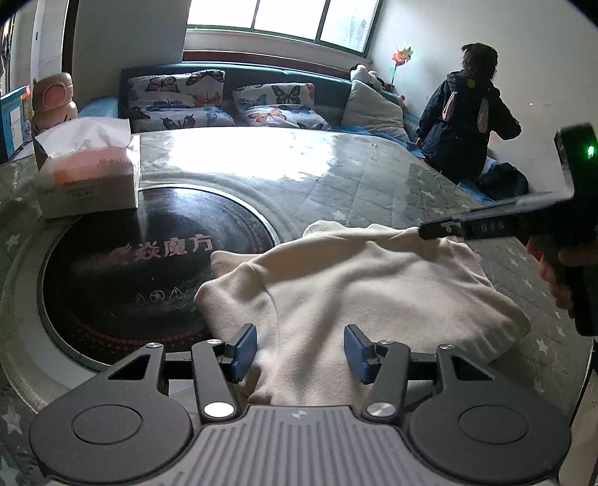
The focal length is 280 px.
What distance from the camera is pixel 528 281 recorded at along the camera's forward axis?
0.328 meters

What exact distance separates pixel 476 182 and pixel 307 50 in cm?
198.0

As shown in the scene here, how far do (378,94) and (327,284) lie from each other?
7.667 feet

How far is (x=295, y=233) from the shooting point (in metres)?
0.282

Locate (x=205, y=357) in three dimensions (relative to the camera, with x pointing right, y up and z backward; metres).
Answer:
(-0.033, -0.033, -0.089)

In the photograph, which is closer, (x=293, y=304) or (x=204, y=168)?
(x=293, y=304)

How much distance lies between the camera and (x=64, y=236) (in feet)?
0.681

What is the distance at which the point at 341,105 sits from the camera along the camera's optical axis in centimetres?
196.4

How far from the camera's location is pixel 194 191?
308 mm

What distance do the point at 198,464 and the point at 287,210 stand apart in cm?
28.8

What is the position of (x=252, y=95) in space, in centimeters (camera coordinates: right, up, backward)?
(-31.3, 109.1, -155.1)

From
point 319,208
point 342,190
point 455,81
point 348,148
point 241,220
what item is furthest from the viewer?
point 455,81

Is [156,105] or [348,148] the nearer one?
[348,148]

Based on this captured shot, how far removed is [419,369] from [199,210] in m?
0.264

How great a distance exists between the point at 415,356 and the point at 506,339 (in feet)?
0.607

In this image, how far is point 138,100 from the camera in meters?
1.182

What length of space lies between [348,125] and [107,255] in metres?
2.107

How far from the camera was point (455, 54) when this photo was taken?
155.2 cm

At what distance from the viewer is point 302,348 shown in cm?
15.5

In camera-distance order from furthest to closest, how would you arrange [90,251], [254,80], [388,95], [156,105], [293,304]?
[388,95] → [254,80] → [156,105] → [90,251] → [293,304]

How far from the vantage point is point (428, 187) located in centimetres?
48.0

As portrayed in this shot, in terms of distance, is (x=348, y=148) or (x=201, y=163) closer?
(x=201, y=163)

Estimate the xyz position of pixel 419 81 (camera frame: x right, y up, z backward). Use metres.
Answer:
(1.094, 1.668, -1.976)
